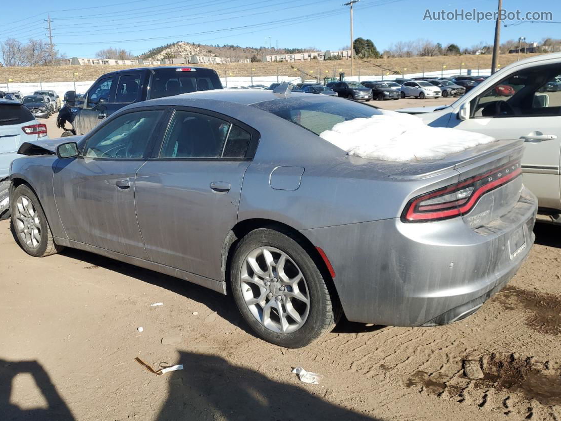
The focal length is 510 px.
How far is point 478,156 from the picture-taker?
10.1 feet

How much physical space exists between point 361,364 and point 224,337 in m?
0.99

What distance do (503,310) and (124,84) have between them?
300 inches

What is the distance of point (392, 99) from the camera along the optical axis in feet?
138

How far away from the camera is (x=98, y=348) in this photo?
3483 millimetres

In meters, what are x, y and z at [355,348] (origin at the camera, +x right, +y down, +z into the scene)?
(0.49, 0.91, 3.34)

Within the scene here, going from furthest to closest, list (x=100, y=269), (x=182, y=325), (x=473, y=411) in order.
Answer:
1. (x=100, y=269)
2. (x=182, y=325)
3. (x=473, y=411)

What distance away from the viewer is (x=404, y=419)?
2.63 meters

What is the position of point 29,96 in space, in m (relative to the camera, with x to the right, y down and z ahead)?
(-17.72, -8.06, 35.27)

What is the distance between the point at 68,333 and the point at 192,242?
3.81ft

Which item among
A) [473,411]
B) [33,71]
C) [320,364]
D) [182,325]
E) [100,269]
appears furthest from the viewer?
[33,71]

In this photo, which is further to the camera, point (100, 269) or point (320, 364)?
point (100, 269)

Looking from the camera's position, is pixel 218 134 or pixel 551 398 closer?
pixel 551 398

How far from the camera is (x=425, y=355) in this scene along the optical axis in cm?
324

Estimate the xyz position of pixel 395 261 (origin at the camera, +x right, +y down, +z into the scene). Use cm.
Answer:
(61, 27, 273)

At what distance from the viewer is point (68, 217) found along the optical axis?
4.70 meters

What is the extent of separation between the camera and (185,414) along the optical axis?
8.96ft

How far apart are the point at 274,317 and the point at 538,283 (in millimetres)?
2319

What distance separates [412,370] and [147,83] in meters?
7.30

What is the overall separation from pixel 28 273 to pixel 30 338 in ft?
4.86

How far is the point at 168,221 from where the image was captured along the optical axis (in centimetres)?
375

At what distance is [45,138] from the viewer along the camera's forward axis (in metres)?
8.83
